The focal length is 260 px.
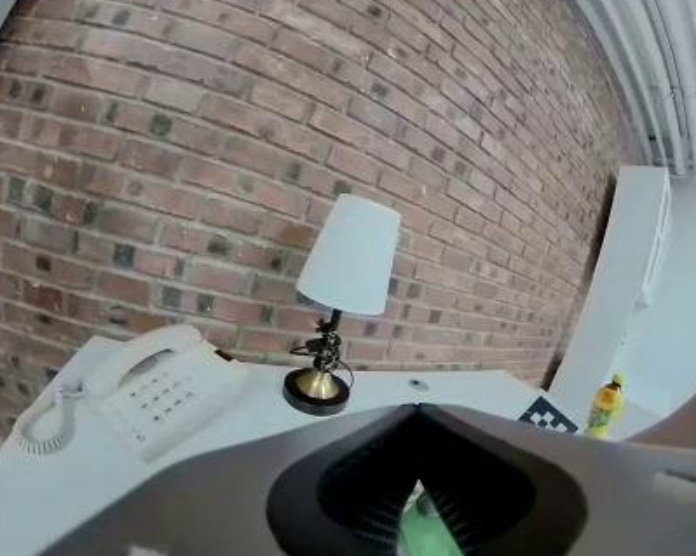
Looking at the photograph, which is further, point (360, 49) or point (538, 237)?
point (538, 237)

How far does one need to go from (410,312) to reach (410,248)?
0.179 m

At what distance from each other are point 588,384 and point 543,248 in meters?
0.804

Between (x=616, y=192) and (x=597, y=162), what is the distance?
220 millimetres

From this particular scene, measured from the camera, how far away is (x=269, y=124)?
0.472 m

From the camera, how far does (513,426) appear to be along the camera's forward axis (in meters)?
0.069

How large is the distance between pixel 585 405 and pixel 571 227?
3.061ft

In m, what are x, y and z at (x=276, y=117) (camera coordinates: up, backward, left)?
(0.302, -0.472, 0.149)

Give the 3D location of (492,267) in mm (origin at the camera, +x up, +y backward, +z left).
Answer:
(35, -764, -465)

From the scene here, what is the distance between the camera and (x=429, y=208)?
24.82 inches

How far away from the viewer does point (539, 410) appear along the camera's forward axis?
0.645 feet

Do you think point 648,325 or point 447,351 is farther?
point 648,325

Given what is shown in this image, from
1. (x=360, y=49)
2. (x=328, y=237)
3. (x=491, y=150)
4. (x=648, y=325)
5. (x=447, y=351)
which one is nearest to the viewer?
(x=328, y=237)

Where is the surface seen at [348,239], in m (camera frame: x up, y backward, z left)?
(0.058, -0.403, 0.001)

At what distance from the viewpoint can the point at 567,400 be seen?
987 mm

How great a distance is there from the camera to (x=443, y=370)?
2.638 feet

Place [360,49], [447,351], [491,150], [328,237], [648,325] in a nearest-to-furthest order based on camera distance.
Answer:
[328,237], [360,49], [491,150], [447,351], [648,325]

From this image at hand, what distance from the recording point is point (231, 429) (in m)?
0.368

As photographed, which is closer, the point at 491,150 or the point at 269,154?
the point at 269,154

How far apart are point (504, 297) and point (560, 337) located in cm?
71.0

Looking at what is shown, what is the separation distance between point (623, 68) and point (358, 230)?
2.133m

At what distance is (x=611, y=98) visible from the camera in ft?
2.738

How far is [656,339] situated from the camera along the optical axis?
1201 mm
